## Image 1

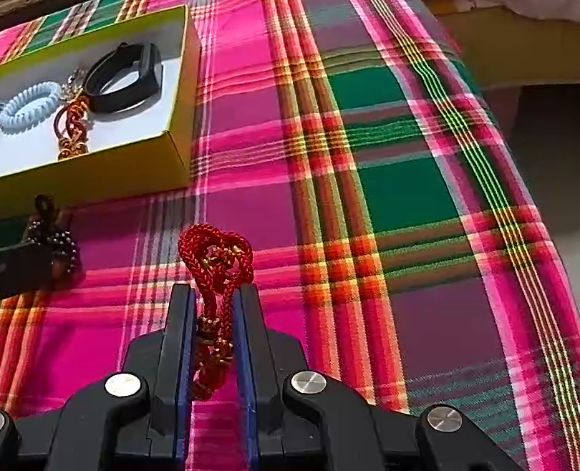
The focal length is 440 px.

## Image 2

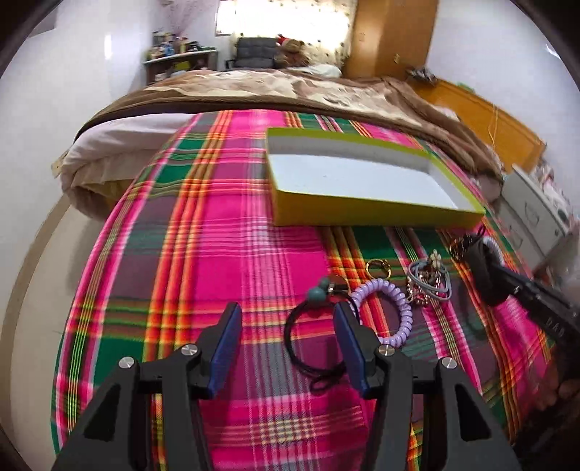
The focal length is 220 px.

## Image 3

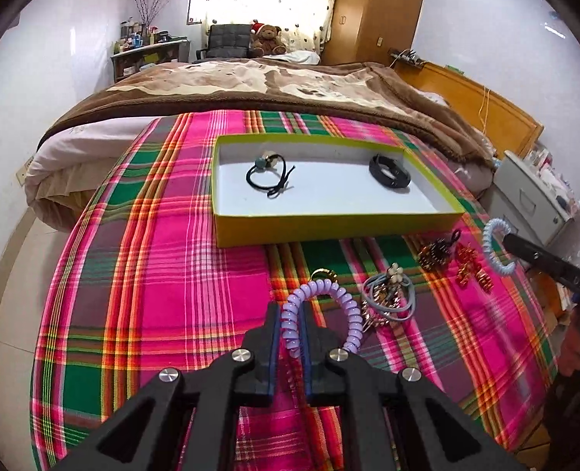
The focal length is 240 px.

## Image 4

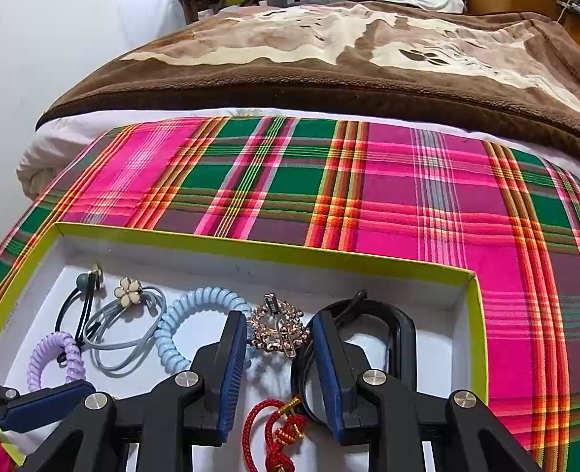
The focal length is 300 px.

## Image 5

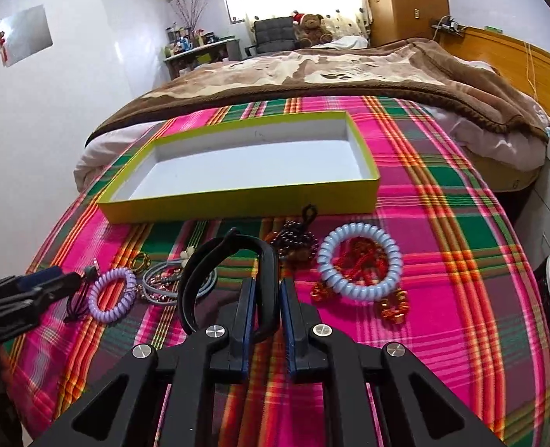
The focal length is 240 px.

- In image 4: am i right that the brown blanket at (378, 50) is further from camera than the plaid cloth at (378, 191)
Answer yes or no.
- Yes.
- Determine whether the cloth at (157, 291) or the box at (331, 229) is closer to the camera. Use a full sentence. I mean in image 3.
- Comparing the cloth at (157, 291) with the box at (331, 229), the nearer to the camera is the cloth.
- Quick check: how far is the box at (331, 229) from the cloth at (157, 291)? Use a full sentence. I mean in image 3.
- The actual distance between the box at (331, 229) and the cloth at (157, 291) is close to 146 mm.
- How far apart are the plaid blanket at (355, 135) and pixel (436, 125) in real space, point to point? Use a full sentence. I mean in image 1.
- The estimated distance from pixel (436, 125) to the plaid blanket at (355, 135) is 42 mm.
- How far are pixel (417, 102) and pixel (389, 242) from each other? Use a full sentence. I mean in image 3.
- A straight line from pixel (417, 102) to pixel (389, 242) would be 1232 mm long.
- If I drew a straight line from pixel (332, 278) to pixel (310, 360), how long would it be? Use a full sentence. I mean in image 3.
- Measured point to point, pixel (332, 278) and pixel (310, 360) are 114 mm apart.
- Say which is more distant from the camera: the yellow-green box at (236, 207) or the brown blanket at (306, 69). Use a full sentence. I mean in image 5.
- Ranking the yellow-green box at (236, 207) and the brown blanket at (306, 69) by depth, the farther comes out as the brown blanket.
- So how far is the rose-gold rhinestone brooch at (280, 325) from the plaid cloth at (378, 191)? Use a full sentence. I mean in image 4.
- Taking depth into account, the rose-gold rhinestone brooch at (280, 325) and the plaid cloth at (378, 191) are 122 mm apart.
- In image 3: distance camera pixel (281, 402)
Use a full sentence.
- The scene depth at pixel (281, 402) is 115 mm.
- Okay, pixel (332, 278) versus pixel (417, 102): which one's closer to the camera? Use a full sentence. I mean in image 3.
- Pixel (332, 278) and pixel (417, 102) differ in depth, and the closer of them is pixel (332, 278).
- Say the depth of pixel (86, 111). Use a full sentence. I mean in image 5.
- The camera is separated from pixel (86, 111) by 1135 mm.
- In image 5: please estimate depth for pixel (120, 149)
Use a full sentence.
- The photo places pixel (120, 149) at a depth of 601 mm.
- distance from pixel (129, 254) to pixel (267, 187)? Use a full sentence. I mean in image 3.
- Measured point to point, pixel (129, 254) and pixel (267, 187) are 149 mm apart.
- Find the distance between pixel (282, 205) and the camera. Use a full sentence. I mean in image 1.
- The depth of pixel (282, 205) is 193 mm.
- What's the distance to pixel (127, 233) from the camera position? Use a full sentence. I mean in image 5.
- The scene depth at pixel (127, 233) is 218 mm.
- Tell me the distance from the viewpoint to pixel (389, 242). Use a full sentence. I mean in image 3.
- The scene depth at pixel (389, 242) is 224 mm.
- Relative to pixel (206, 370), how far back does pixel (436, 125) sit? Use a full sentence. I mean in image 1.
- The depth gap between pixel (206, 370) and the farther pixel (436, 125) is 89 mm.
